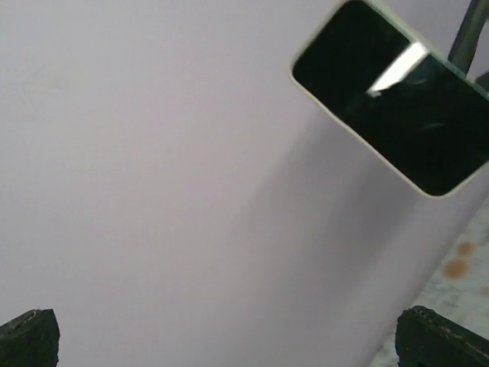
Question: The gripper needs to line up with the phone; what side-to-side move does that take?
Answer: 12.0 cm right

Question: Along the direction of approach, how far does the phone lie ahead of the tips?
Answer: Roughly 19.1 cm

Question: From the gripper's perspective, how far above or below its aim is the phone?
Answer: 3.2 cm up

